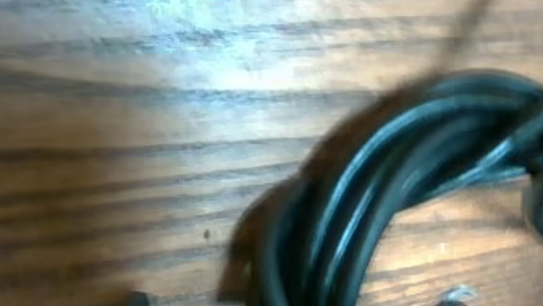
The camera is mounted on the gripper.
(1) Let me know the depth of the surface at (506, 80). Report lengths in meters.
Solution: 0.117 m
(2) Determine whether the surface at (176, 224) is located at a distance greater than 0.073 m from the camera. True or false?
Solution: true
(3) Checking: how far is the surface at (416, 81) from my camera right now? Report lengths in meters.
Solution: 0.119 m
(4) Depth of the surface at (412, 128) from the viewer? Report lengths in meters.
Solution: 0.104 m
